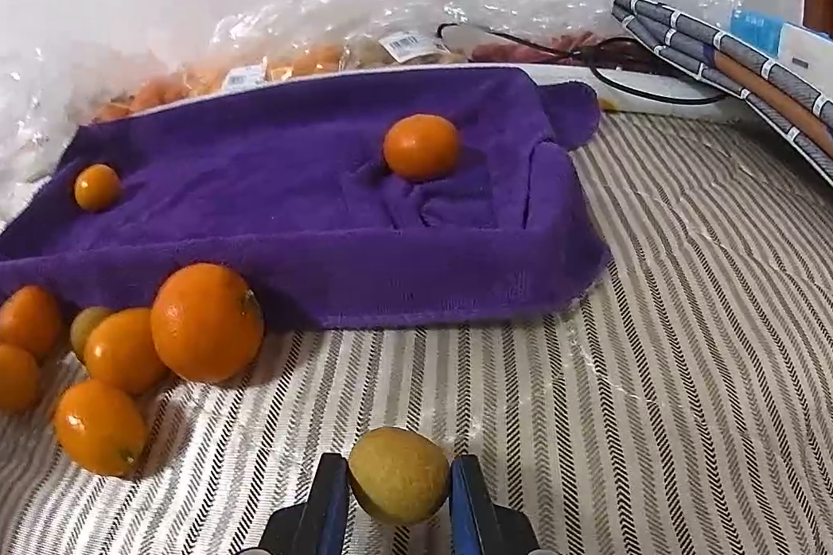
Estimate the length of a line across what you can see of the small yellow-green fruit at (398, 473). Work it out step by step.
Physical size ≈ 2.3 cm
Opposite edges: (398, 428), (398, 525)
Size in the image = 525 - 428 = 97 px
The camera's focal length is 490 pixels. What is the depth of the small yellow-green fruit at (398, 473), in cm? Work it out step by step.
Depth = focal length · physical size / size in the image = 490 · 2.3 / 97 = 11.6 cm
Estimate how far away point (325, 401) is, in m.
0.163
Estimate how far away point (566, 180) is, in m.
0.178
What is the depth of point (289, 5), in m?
0.394
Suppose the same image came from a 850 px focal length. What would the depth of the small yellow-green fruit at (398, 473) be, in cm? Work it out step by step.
Depth = focal length · physical size / size in the image = 850 · 2.3 / 97 = 20.2 cm
